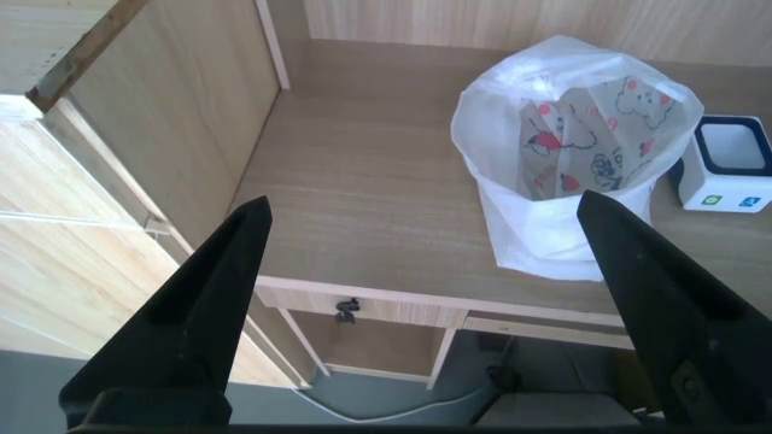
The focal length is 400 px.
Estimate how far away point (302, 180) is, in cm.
53.8
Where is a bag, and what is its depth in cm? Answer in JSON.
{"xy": [574, 122], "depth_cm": 57.8}
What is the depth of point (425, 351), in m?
0.99
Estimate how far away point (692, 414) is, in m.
0.08
